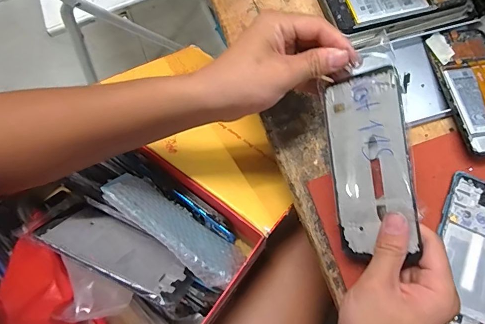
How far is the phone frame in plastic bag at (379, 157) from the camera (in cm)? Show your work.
Edge pixels: (381, 47), (411, 265)
Real size ≈ 18.9 cm
Size in the image = √((411 − 381)² + (265 − 47)²) = 220 px
Focal length ≈ 360 px
Depth = focal length × real size ÷ size in the image = 360 × 18.9 ÷ 220 = 30.9 cm
